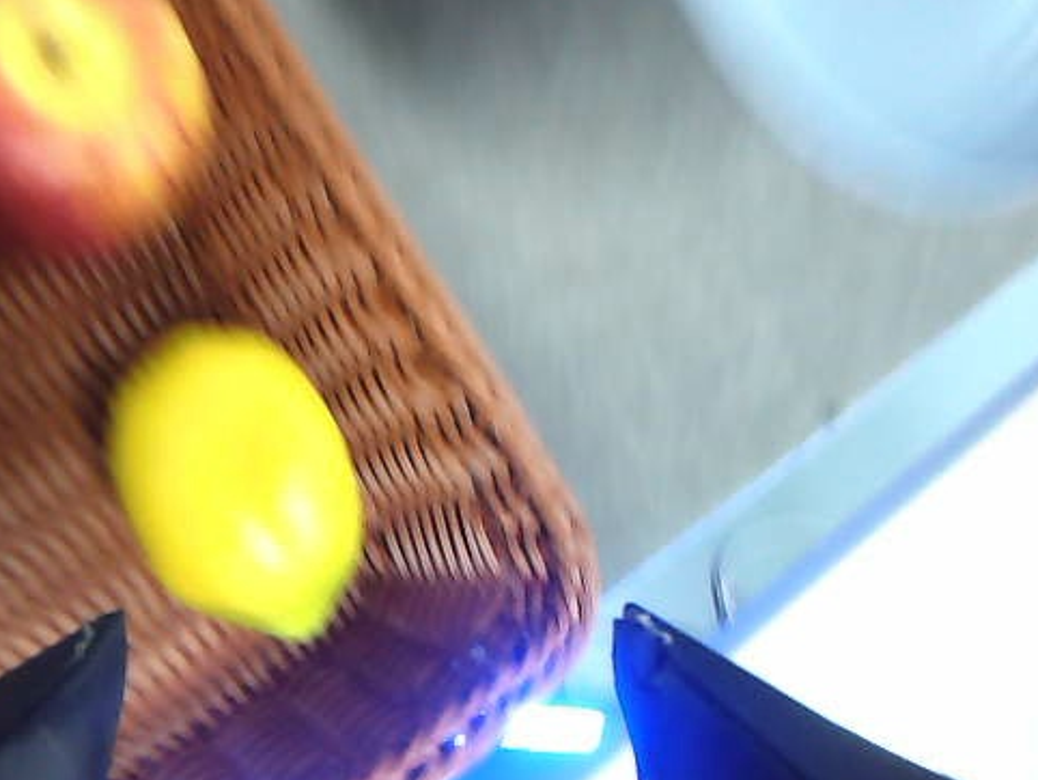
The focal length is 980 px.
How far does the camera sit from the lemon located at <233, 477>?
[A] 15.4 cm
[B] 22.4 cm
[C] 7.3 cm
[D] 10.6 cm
B

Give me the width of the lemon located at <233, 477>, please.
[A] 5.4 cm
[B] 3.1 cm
A

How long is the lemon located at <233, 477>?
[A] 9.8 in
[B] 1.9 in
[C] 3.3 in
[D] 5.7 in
C

